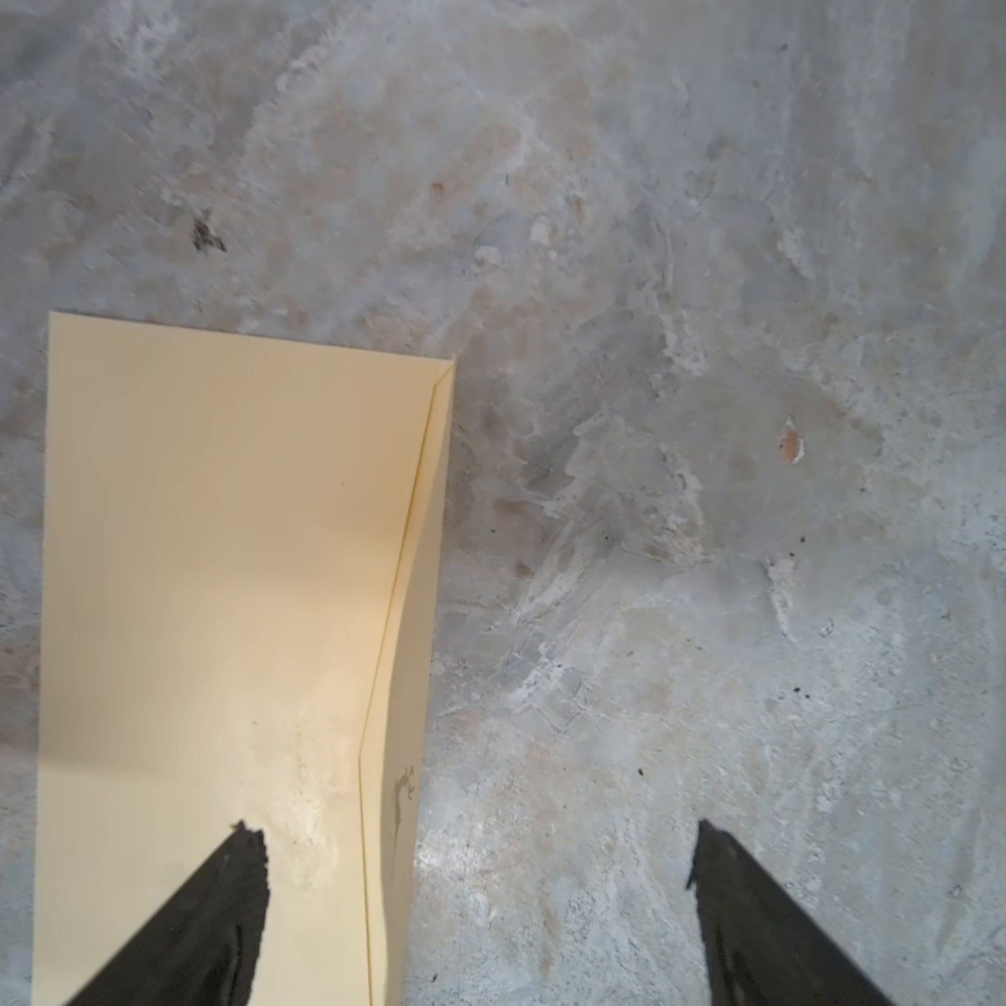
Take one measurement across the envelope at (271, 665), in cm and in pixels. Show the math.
True span ≈ 11.0 cm
Opposite edges: (41, 659), (428, 670)
Span in the image = √((428 - 41)² + (670 - 659)²) = 387 px
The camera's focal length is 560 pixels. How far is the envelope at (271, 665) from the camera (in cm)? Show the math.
Depth = focal length × true span / span in the image = 560 × 11.0 / 387 = 15.9 cm
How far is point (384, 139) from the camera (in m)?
0.155
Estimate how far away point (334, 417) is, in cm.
16.0
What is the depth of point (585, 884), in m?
0.177
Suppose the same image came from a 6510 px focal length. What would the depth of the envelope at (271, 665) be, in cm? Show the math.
Depth = focal length × true span / span in the image = 6510 × 11.0 / 387 = 185.0 cm
